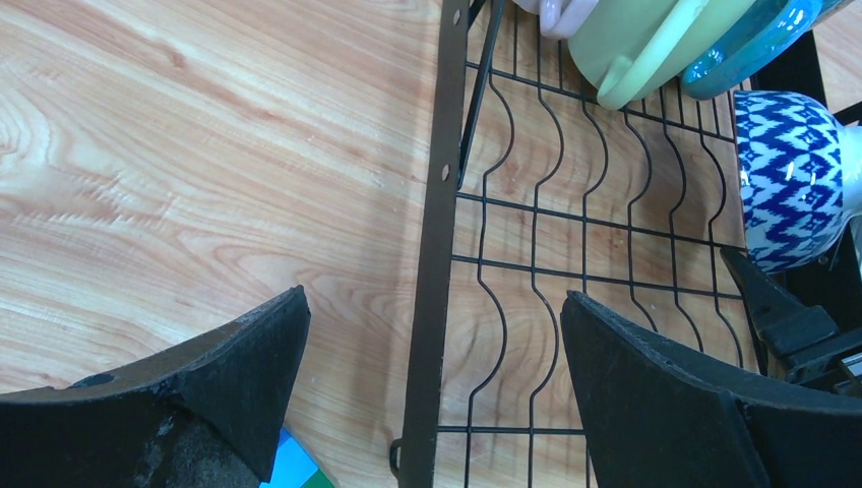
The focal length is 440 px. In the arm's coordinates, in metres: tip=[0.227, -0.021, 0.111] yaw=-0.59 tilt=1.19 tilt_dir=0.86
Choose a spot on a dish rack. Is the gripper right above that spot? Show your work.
Dish rack: pixel (441, 204)
Going straight down, the gripper lands at: (378, 329)
Offset right in the image ≈ 0.019 m
Offset up in the image ≈ 0.056 m
Image right, in the arm's axes = (cos(yaw), sin(yaw)) = (cos(-0.59), sin(-0.59)) = (0.831, -0.556)
Image up, in the arm's axes = (-sin(yaw), cos(yaw)) = (0.556, 0.831)
Move = offset right × image right + offset up × image up = 0.019 × (0.831, -0.556) + 0.056 × (0.556, 0.831) = (0.047, 0.036) m
New position = tip + move = (0.227, -0.021) + (0.047, 0.036) = (0.274, 0.015) m
Distance to move = √(0.047² + 0.036²) = 0.059 m
Lined up (within 0.02 m)? 0.059 ≥ 0.02, so no
